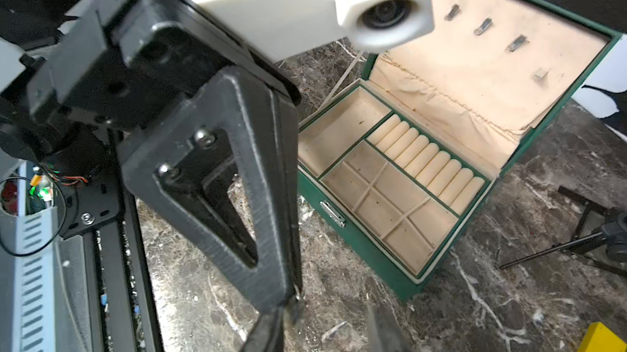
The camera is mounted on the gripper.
Does the end effector have to travel left to line up with the yellow block at <601, 350>?
Answer:
No
Robot, how far up or down in your own frame do you need to shift to line up with the yellow block at <601, 350>? Report lengths in inches. Round it.
Answer:
Down by 9 inches
gripper to the lid move?? left right up down fwd back
Report lengths in inches. Round it.
Answer:
Right by 7 inches / up by 0 inches / forward by 11 inches
If the hand keeps moving straight where it points, how far until the fingertips are level with the yellow block at <601, 350>? Report lengths in inches. Round it.
Answer:
5 inches
